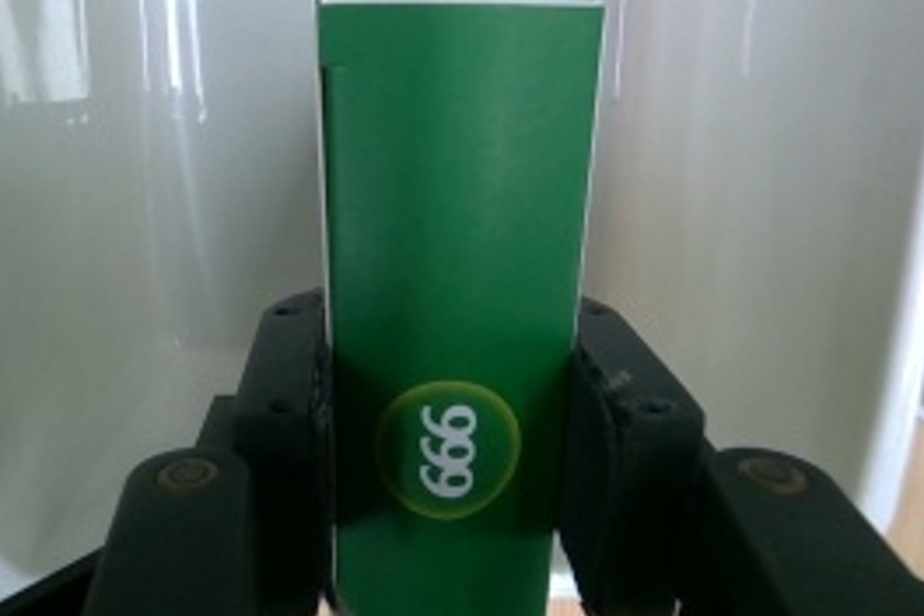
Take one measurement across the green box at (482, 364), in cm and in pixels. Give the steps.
Real size ≈ 2.7 cm
Edges: (334, 364), (565, 364)
Apparent size = 565 - 334 = 231 px
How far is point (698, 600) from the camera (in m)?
0.074
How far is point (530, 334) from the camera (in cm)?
8.7
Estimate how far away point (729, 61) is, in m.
0.185
